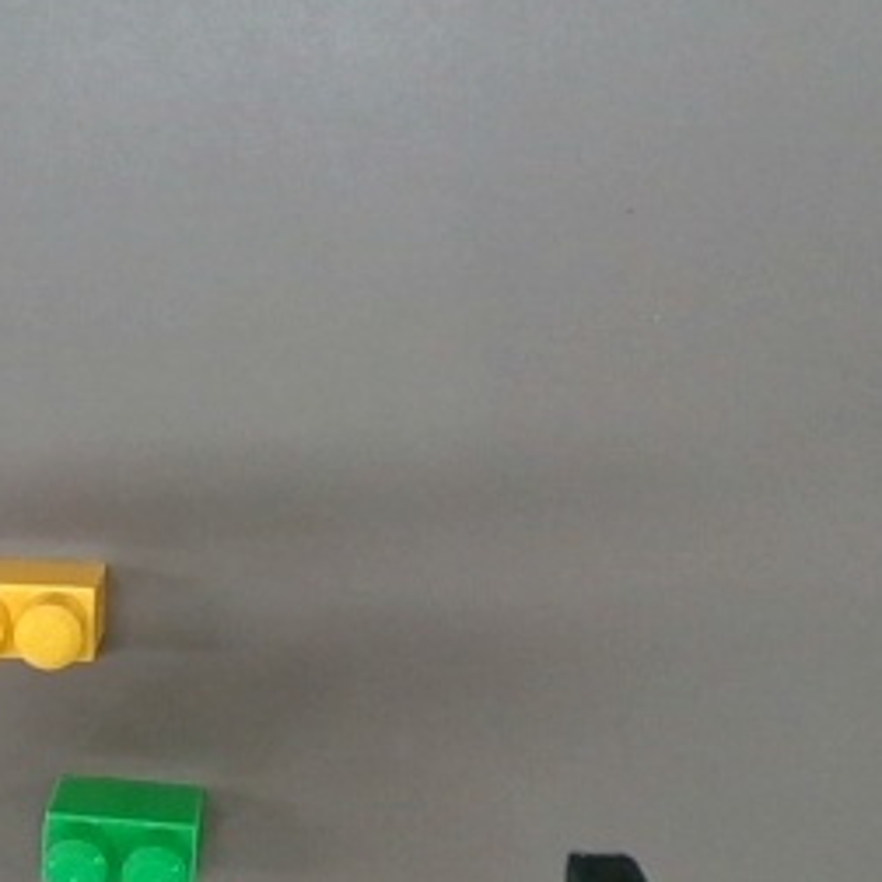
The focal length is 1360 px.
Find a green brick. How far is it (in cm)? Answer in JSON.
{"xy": [117, 834], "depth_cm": 54.4}
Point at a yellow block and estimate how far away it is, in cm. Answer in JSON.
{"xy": [1, 607], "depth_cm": 53.2}
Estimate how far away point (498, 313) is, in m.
0.560
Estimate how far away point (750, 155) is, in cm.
55.1
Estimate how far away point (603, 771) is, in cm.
58.7
